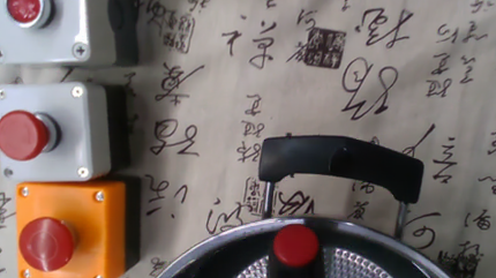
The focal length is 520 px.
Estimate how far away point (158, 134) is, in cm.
44.4
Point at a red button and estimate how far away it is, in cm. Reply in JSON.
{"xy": [45, 237], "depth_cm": 37.3}
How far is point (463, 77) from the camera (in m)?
0.416
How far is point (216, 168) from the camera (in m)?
0.443
